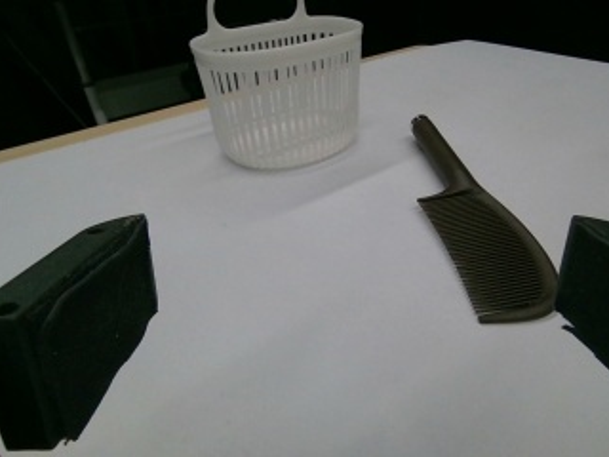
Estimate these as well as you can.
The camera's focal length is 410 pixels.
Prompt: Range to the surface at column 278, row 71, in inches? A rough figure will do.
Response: 11 in.

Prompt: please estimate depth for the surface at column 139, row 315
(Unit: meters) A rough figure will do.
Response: The camera is 0.09 m from the surface at column 139, row 315.

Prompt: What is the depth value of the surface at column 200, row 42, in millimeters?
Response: Approximately 326 mm.

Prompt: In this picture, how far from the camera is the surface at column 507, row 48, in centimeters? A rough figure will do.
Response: I'd say 61 cm.

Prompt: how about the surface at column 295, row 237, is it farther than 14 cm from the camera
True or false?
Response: True

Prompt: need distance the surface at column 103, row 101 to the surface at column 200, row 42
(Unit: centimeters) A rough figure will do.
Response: Best guess: 145 cm.

